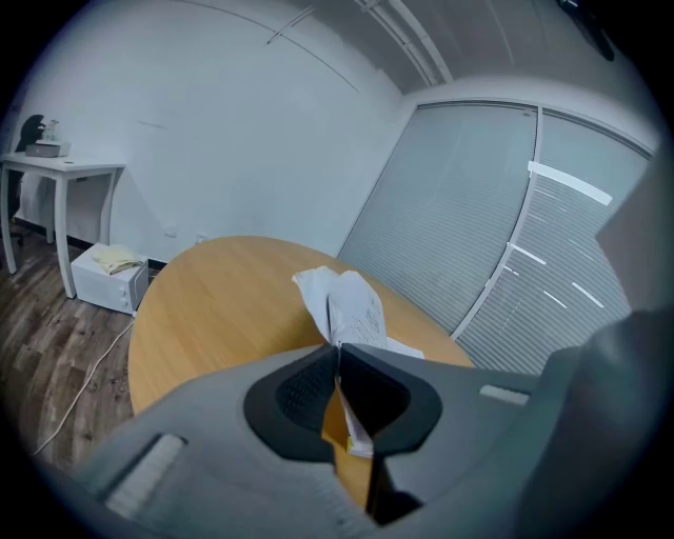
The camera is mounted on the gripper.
Along the viewing direction, how far away is the point at (439, 345)?
Answer:
0.483 metres.
Pick the nearer of the point at (253, 212) and the point at (252, 263).
Answer:
The point at (252, 263).
Figure out whether the point at (452, 307) or the point at (397, 159) is nearer the camera.
Answer:
The point at (452, 307).
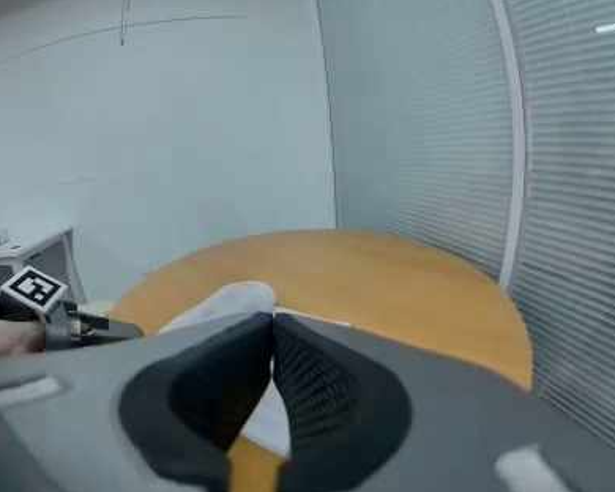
Along the viewing direction, how far away is the point at (126, 153)?
Answer:
1.253 metres.
Pick the nearer of the point at (223, 303) and the point at (325, 172).
Answer:
The point at (223, 303).
Figure out whether the point at (227, 262) or the point at (319, 68) is nearer the camera.
Answer:
The point at (227, 262).
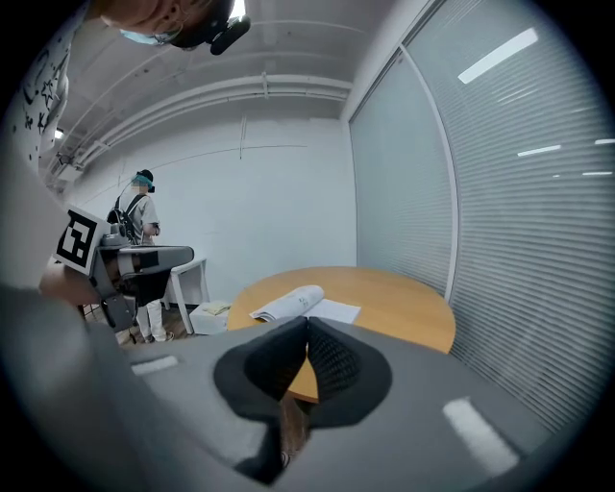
Along the viewing direction, how far away is the point at (225, 200)?
Answer:
1.675 metres.
Pick the nearer of the point at (265, 276) and the point at (356, 180).
Answer:
The point at (356, 180).
Figure out whether the point at (189, 212) or the point at (384, 285) is nearer the camera.
Answer:
The point at (384, 285).
